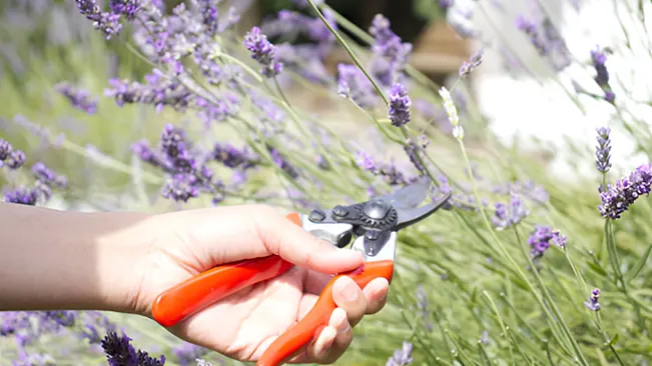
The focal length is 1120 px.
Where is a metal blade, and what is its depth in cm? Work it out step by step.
Pixel: (409, 194)
Edges: (374, 198), (429, 186)
Apparent size = √((429 - 374)² + (198 - 186)²) = 56 px
Real size ≈ 3.7 cm
Depth = focal length × real size / apparent size = 1120 × 3.7 / 56 = 74.0 cm
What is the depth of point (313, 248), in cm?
67.5
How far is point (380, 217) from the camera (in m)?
0.694
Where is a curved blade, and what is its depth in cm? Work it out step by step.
Pixel: (419, 212)
Edges: (395, 226), (451, 195)
Apparent size = √((451 - 395)² + (226 - 195)²) = 64 px
Real size ≈ 4.0 cm
Depth = focal length × real size / apparent size = 1120 × 4.0 / 64 = 70.0 cm
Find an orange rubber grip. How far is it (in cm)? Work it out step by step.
Pixel: (215, 285)
Edges: (153, 317), (299, 225)
Apparent size = √((299 - 153)² + (317 - 225)²) = 173 px
Real size ≈ 10.5 cm
Depth = focal length × real size / apparent size = 1120 × 10.5 / 173 = 68.0 cm
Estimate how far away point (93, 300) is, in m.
0.689
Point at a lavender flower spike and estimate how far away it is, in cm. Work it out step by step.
Pixel: (602, 73)
Edges: (596, 46), (610, 102)
Apparent size = √((610 - 596)² + (102 - 46)²) = 58 px
Real size ≈ 3.8 cm
Depth = focal length × real size / apparent size = 1120 × 3.8 / 58 = 73.4 cm
